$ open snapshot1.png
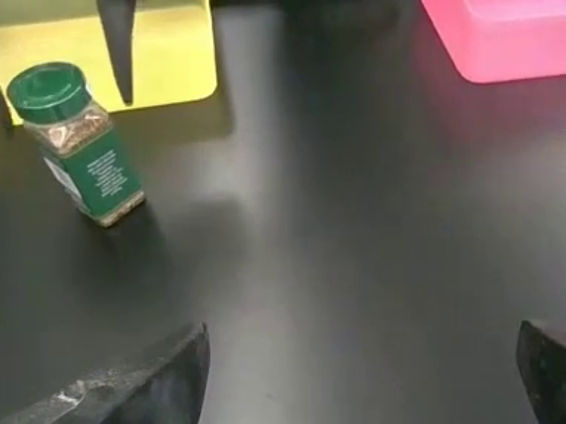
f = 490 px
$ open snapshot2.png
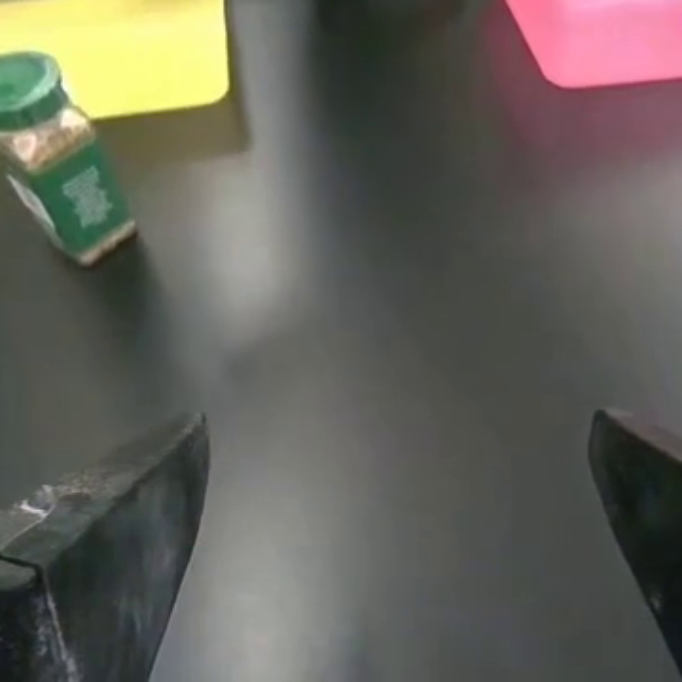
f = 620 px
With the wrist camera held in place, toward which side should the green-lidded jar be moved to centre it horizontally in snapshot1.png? right
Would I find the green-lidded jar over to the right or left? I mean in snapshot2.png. left
